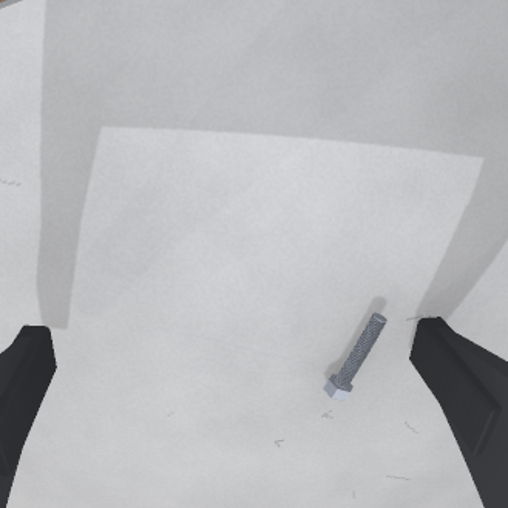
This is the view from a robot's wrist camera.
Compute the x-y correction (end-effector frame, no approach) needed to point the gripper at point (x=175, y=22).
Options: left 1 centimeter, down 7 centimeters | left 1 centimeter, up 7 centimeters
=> left 1 centimeter, up 7 centimeters
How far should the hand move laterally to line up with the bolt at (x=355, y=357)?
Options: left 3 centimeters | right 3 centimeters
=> right 3 centimeters
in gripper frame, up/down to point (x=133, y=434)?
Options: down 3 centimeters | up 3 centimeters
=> down 3 centimeters
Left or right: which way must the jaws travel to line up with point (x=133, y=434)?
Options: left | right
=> left
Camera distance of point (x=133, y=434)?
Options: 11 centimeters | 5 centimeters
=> 11 centimeters
